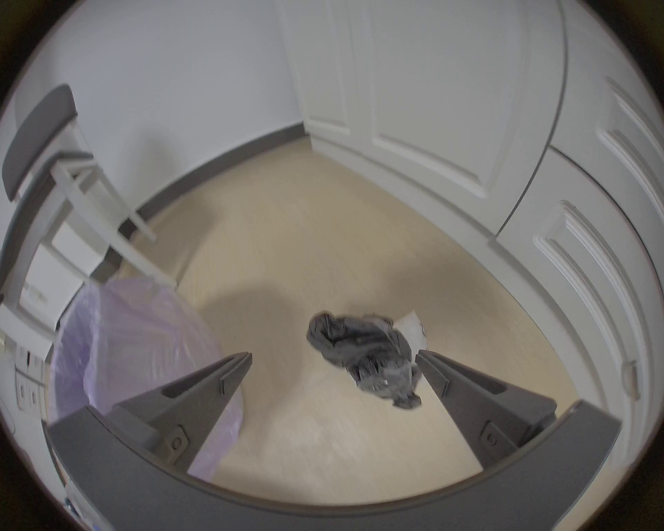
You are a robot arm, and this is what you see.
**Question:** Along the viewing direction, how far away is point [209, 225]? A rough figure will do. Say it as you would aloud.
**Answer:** twenty inches

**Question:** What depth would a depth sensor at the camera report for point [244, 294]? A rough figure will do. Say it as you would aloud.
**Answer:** thirteen inches

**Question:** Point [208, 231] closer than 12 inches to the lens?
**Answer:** no

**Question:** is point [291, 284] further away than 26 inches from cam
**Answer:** no

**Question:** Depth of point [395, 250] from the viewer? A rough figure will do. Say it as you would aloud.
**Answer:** fourteen inches

